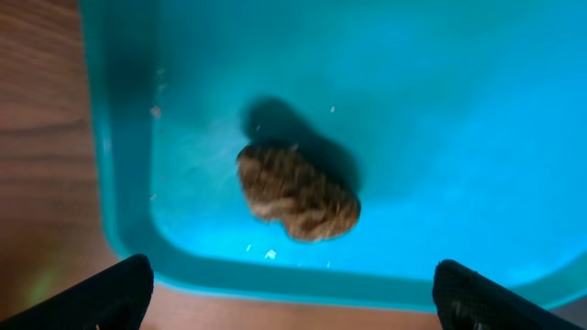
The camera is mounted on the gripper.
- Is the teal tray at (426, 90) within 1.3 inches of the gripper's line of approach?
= nope
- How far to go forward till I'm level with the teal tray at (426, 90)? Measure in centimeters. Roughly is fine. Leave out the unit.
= 5
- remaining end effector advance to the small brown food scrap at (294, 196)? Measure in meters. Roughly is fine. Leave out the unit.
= 0.02
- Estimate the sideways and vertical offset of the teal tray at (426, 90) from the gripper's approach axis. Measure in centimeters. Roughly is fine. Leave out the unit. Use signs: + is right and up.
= 5, 5
